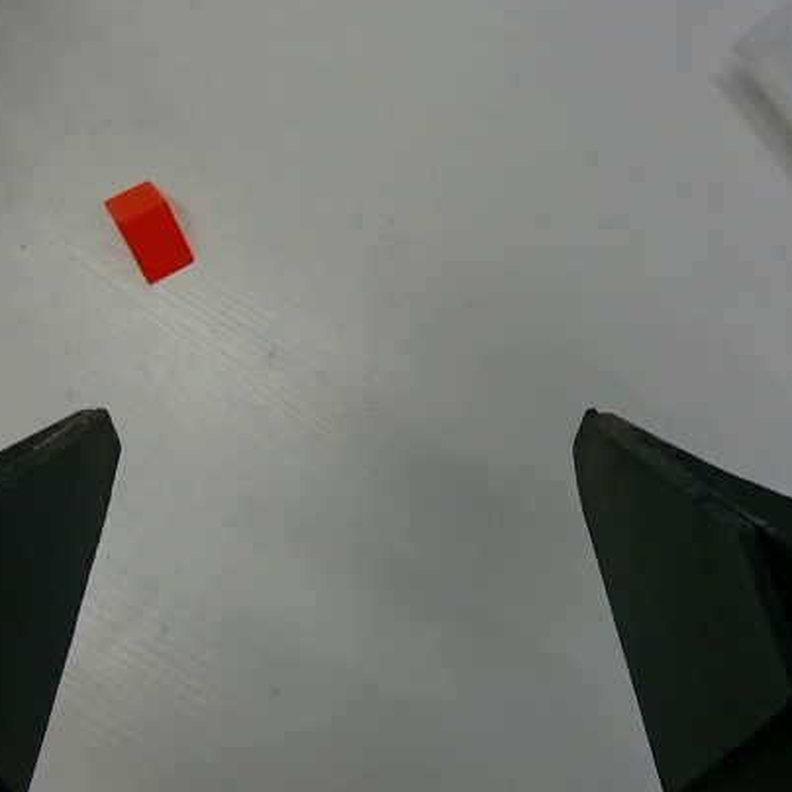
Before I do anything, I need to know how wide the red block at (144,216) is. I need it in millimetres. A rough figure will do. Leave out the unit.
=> 24
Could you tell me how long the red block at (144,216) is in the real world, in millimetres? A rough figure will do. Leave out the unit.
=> 44
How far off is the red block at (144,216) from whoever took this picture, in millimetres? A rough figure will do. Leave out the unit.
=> 351
